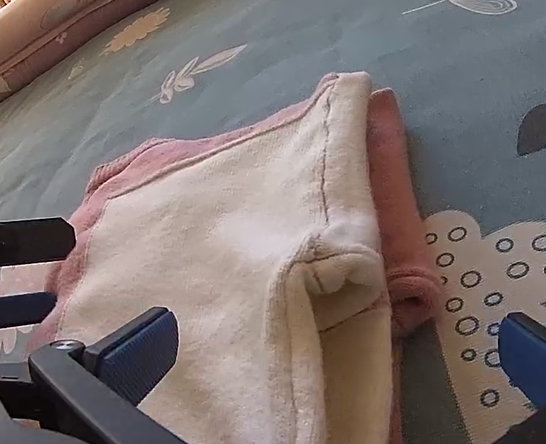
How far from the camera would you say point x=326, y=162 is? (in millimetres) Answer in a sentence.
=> Point x=326, y=162 sits 234 millimetres from the camera.
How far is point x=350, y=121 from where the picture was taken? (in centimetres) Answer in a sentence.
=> From where the picture was taken, point x=350, y=121 is about 25.2 centimetres away.
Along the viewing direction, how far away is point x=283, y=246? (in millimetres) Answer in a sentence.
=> The distance between the lens and point x=283, y=246 is 217 millimetres.
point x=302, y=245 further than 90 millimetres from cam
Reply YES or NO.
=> YES
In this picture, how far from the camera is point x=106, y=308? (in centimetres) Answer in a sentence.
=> In this image, the depth of point x=106, y=308 is roughly 25.3 centimetres.
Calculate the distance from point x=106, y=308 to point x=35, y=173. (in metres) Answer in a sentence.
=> As the crow flies, point x=106, y=308 to point x=35, y=173 is 0.430 metres.
